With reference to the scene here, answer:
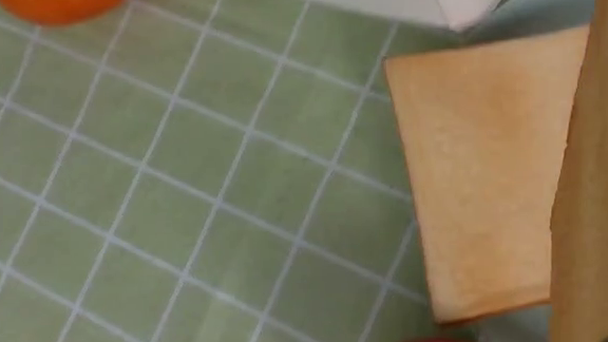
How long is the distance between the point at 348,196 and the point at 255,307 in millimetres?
69

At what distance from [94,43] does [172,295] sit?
0.499 ft

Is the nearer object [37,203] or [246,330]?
[246,330]

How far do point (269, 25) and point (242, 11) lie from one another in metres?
0.019

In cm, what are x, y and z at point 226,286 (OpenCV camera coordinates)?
(-3.8, 5.6, 46.4)

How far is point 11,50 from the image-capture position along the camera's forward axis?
55.2 centimetres

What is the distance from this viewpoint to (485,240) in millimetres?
388

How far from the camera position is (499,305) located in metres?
0.379

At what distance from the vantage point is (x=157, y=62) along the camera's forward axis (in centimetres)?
51.2

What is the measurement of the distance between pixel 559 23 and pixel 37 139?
28.4 cm

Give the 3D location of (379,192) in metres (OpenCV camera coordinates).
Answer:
(0.035, 0.010, 0.447)

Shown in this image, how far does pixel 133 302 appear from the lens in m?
0.482

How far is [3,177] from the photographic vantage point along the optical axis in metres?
0.532

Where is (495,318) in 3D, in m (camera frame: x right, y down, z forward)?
(0.082, 0.063, 0.406)

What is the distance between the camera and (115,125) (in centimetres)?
51.3

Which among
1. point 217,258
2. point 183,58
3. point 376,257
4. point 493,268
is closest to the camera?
point 493,268

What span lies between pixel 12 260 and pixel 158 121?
0.359 ft

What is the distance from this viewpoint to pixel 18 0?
0.495 m

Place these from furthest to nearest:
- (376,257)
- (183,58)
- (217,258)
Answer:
(183,58) → (217,258) → (376,257)

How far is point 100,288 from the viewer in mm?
491

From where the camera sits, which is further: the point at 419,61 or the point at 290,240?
the point at 290,240

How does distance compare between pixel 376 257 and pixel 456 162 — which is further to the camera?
pixel 376 257

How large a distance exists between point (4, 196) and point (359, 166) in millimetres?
205
